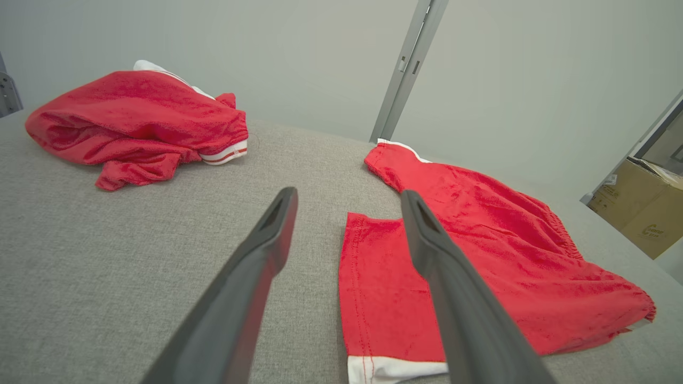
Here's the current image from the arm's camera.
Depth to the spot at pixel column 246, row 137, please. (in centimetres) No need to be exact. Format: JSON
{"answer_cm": 29}

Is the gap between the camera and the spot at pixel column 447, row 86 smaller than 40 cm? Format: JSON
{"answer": false}

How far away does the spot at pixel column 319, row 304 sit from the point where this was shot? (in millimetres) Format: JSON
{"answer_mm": 197}

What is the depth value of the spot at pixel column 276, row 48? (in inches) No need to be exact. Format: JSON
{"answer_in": 24}

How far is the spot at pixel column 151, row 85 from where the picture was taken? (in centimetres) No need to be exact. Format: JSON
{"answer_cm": 26}

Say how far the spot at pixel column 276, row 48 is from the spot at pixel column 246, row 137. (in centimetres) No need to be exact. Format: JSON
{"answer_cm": 43}

